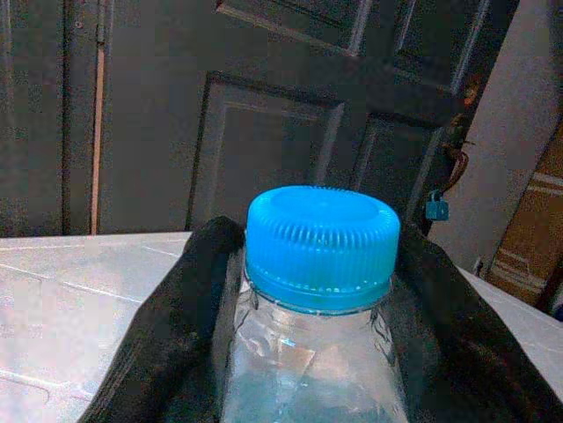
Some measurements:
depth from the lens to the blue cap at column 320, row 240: 0.064 m
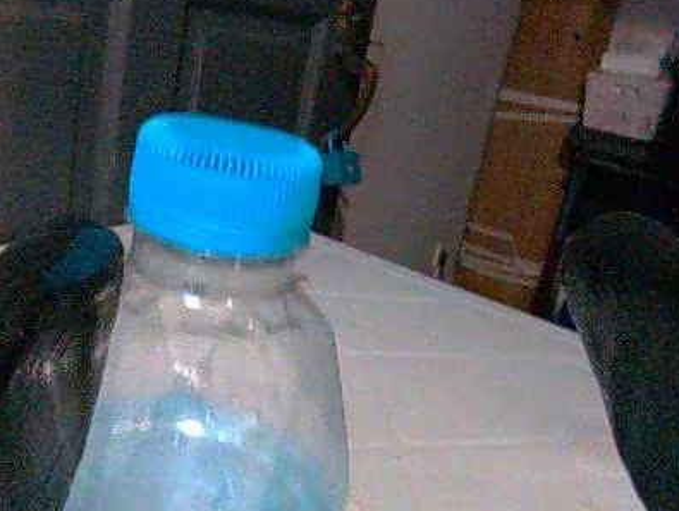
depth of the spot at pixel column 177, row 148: 0.095 m
